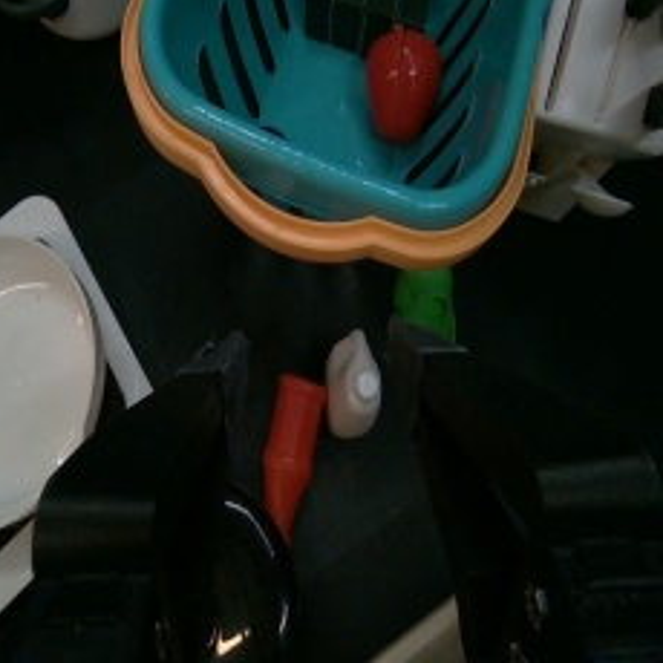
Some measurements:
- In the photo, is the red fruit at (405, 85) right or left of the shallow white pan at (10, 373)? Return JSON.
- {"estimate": "right"}
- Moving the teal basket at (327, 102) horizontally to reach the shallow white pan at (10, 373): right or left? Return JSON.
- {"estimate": "left"}
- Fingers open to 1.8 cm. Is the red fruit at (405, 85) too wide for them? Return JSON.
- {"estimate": true}
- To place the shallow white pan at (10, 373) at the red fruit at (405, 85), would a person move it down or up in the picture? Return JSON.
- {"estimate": "up"}
